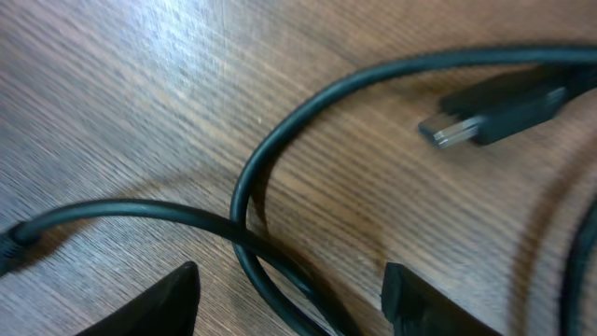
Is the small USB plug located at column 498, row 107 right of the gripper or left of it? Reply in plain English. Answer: It's right for the small USB plug located at column 498, row 107.
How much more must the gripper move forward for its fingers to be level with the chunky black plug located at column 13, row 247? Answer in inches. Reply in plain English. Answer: That'd be 0.9 inches.
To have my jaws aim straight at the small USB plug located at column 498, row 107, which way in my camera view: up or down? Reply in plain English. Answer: Up in the wrist-cam view.
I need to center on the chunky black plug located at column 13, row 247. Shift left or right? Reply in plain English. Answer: Left, that's it.
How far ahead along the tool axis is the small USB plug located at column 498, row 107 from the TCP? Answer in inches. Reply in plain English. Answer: Approx. 0.8 inches.
